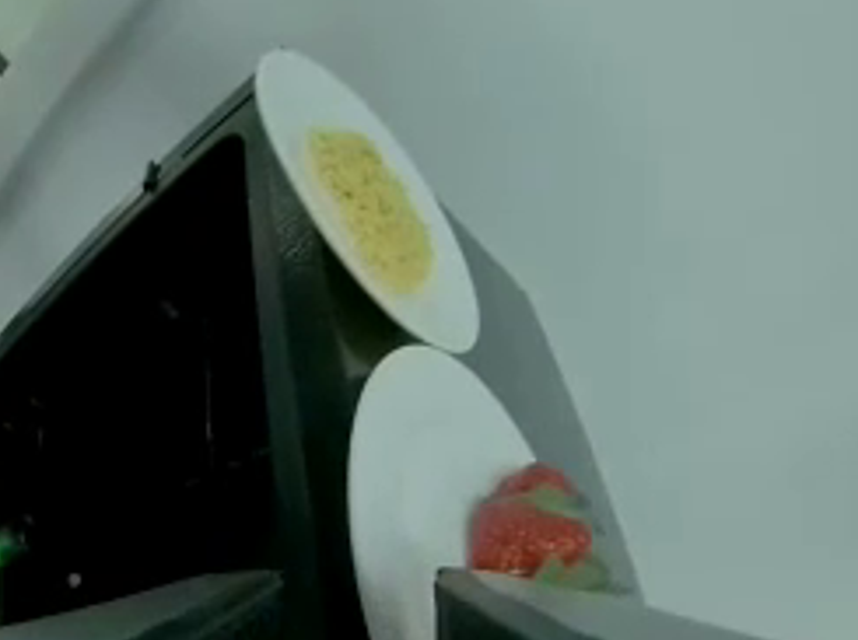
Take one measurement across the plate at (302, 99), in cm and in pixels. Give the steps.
Physical size ≈ 15.4 cm
Edge pixels: (270, 52), (468, 349)
Apparent size = √((468 - 270)² + (349 - 52)²) = 357 px
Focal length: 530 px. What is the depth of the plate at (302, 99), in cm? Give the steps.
Distance from the camera = focal length · physical size / apparent size = 530 · 15.4 / 357 = 22.9 cm
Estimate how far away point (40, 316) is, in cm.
35.9
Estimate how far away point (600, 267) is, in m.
0.751
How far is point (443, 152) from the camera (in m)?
0.676
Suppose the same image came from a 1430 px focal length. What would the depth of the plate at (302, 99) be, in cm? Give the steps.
Distance from the camera = focal length · physical size / apparent size = 1430 · 15.4 / 357 = 61.7 cm
